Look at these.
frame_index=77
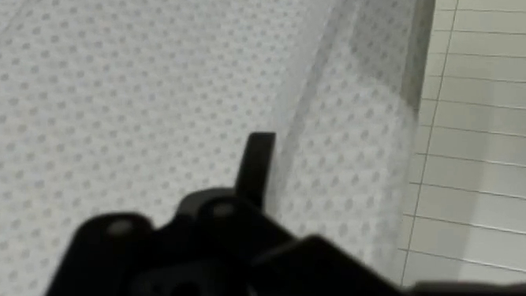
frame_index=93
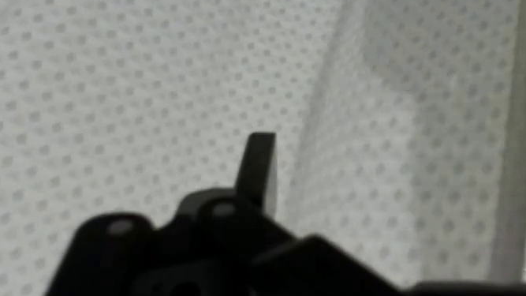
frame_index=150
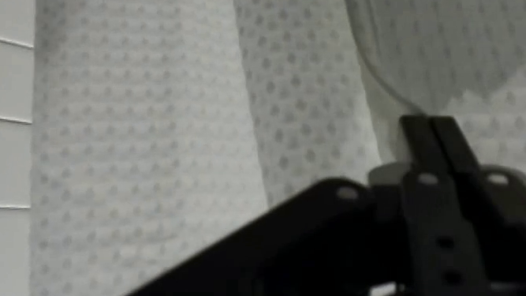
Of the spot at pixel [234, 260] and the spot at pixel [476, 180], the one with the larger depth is the spot at pixel [476, 180].
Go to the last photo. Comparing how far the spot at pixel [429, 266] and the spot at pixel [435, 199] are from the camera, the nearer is the spot at pixel [429, 266].
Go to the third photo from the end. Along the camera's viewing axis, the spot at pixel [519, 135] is 4 ft out.
